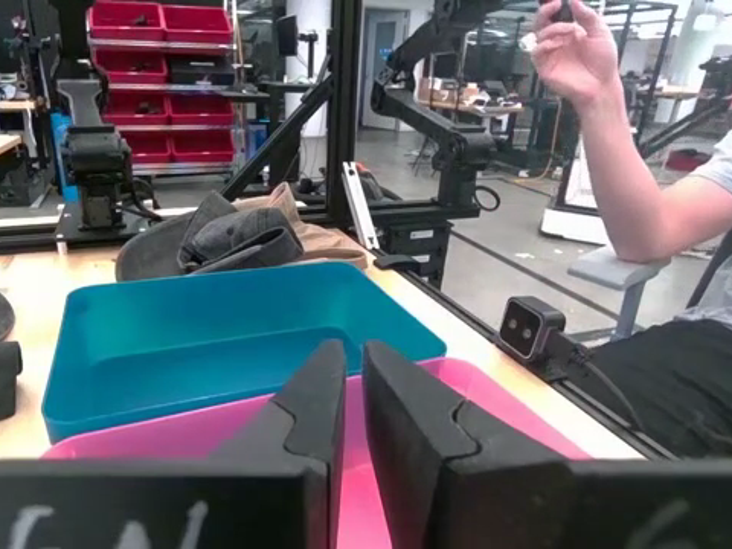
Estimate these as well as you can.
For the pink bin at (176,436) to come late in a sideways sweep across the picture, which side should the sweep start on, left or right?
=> Right
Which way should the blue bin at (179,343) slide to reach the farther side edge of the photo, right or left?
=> Right
